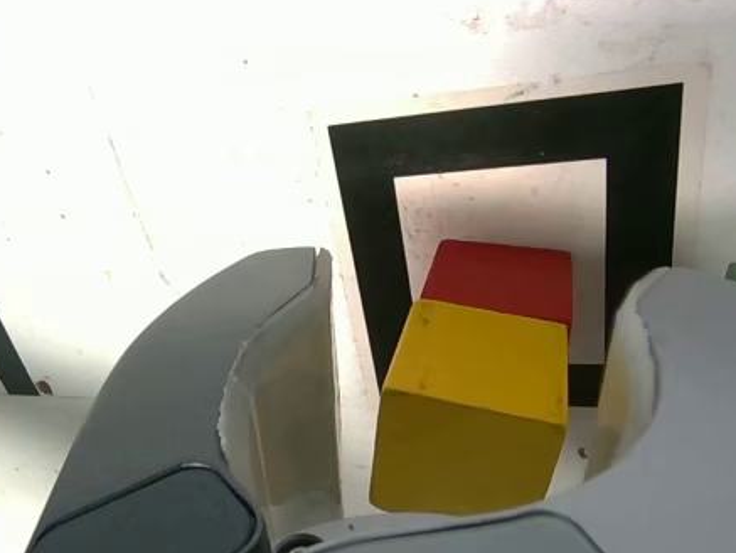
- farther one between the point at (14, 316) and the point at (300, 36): the point at (14, 316)
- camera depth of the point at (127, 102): 21.7 centimetres
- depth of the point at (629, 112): 18.4 centimetres
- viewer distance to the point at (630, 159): 18.9 centimetres
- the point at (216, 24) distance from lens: 19.8 centimetres
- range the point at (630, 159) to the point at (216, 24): 12.6 centimetres
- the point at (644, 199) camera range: 19.4 centimetres
